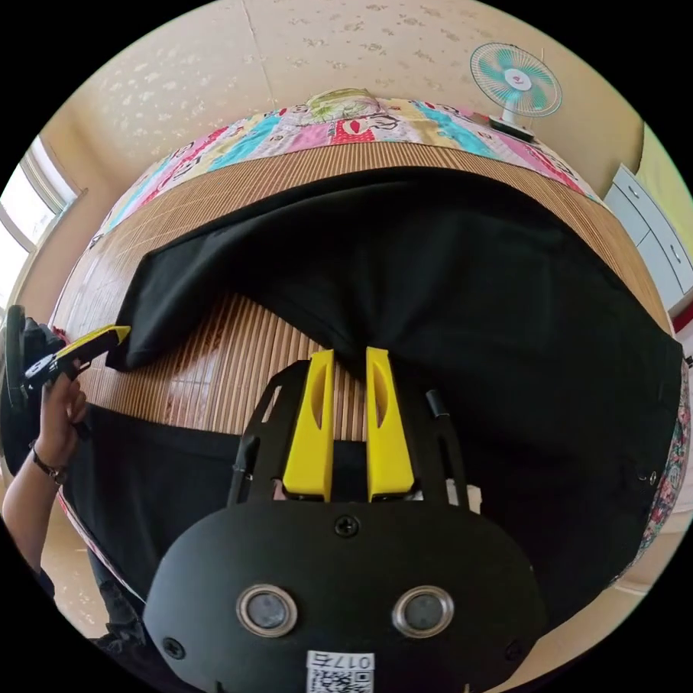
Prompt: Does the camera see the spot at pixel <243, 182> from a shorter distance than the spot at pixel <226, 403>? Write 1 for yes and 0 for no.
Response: 0

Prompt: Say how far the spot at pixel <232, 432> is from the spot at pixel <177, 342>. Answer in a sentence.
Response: The Euclidean distance from the spot at pixel <232, 432> to the spot at pixel <177, 342> measures 11.7 centimeters.

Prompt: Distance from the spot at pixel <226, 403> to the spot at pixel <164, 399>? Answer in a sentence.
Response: The real-world distance between the spot at pixel <164, 399> and the spot at pixel <226, 403> is approximately 8.1 centimeters.

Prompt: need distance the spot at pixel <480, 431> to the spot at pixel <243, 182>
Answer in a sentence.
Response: The Euclidean distance from the spot at pixel <480, 431> to the spot at pixel <243, 182> measures 49.5 centimeters.

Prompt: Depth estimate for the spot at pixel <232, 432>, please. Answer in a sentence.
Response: The camera is separated from the spot at pixel <232, 432> by 14.6 centimeters.

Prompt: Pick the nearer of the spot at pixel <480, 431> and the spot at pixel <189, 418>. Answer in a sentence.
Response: Comparing how far the spot at pixel <480, 431> and the spot at pixel <189, 418> are from the camera, the nearer is the spot at pixel <480, 431>.

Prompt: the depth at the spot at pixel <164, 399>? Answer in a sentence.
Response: The spot at pixel <164, 399> lies at roughly 16.2 centimeters from the camera.

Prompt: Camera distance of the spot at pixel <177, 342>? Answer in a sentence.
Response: The range from the camera to the spot at pixel <177, 342> is 18.3 centimeters.

